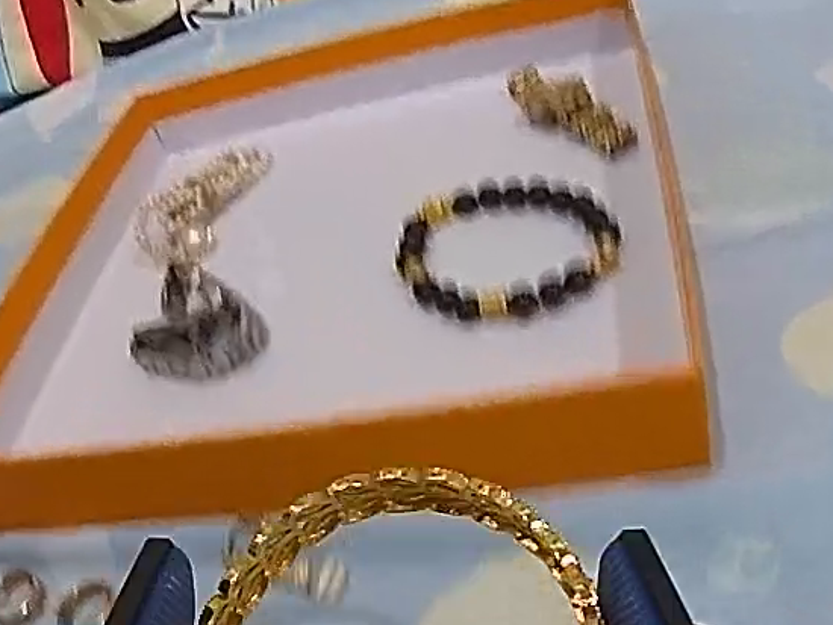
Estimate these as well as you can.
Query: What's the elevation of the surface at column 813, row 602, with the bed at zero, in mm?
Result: 0 mm
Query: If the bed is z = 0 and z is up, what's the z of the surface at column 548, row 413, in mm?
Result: 25 mm
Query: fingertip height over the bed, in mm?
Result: 57 mm
